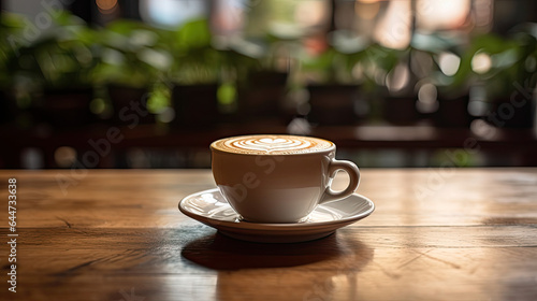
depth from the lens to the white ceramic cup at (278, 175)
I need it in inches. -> ~26.1 in
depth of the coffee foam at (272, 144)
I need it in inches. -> ~27.3 in
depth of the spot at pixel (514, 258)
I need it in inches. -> ~25.5 in
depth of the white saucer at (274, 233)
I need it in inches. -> ~25.8 in
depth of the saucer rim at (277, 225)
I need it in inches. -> ~25.6 in
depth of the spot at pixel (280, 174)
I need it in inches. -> ~26.1 in
